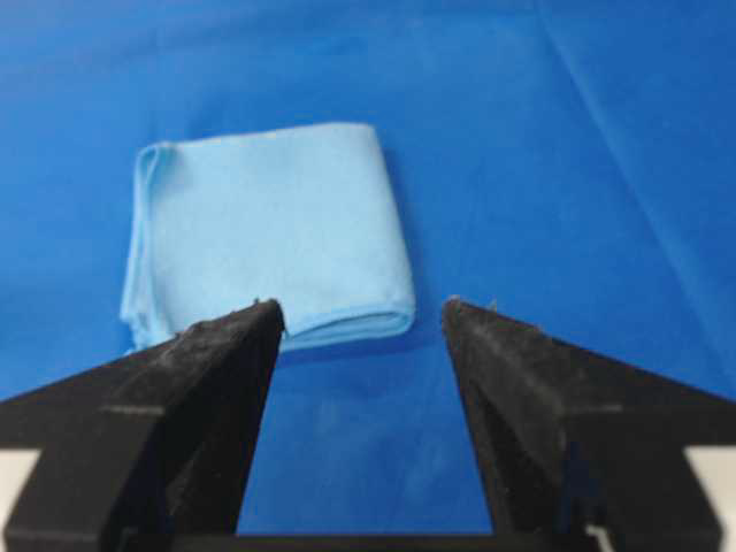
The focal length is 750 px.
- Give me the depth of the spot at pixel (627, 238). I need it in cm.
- 40.4 cm
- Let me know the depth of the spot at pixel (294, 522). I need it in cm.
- 31.4 cm
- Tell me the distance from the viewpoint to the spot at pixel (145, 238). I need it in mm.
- 412 mm
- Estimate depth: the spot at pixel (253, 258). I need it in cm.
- 39.7 cm
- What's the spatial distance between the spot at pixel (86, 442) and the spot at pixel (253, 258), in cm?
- 32.4 cm
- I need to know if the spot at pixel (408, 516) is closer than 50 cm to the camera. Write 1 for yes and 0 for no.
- 1
